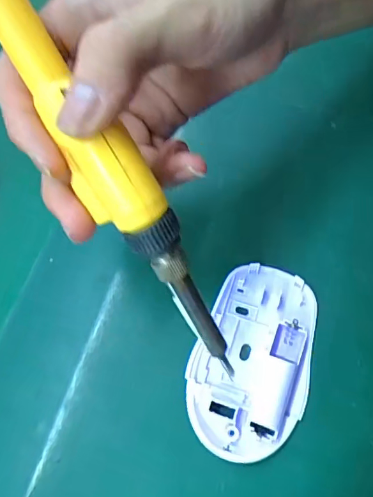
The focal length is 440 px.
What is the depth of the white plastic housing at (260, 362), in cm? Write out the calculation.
Edges: (284, 271), (222, 459)
Physical size ~ 10.7 cm
Size in pixels = sqrt((284 - 222)**2 + (459 - 271)**2) = 198 px
Distance from the camera = focal length * physical size / size in pixels = 440 * 10.7 / 198 = 23.8 cm
